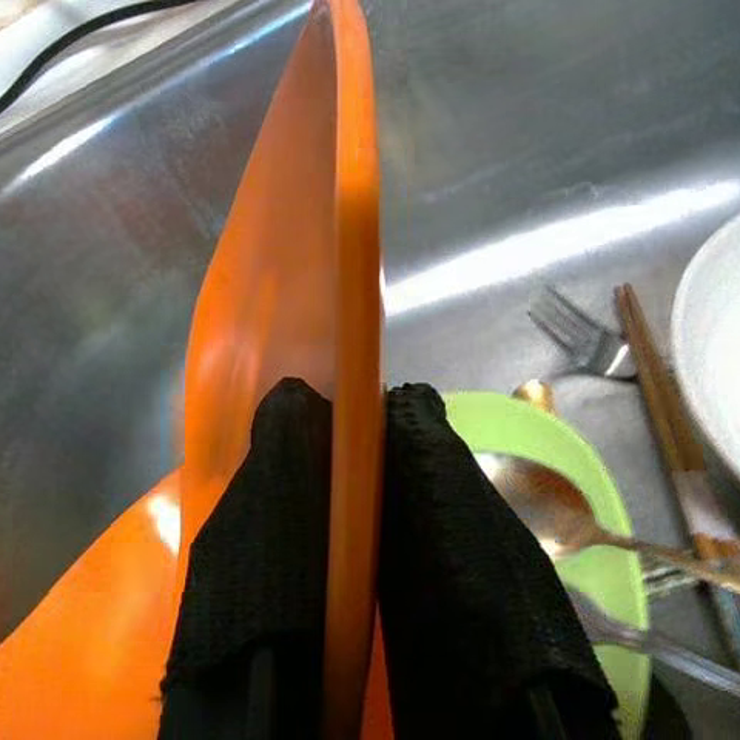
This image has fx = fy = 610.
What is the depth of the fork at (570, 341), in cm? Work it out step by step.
Real span ~ 5.7 cm
Endpoints: (528, 312), (627, 380)
Apparent span = sqrt((627 - 528)**2 + (380 - 312)**2) = 120 px
Distance = focal length * real span / apparent span = 610 * 5.7 / 120 = 29.0 cm
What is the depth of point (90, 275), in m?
0.31
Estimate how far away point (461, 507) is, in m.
0.07
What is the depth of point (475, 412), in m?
0.27
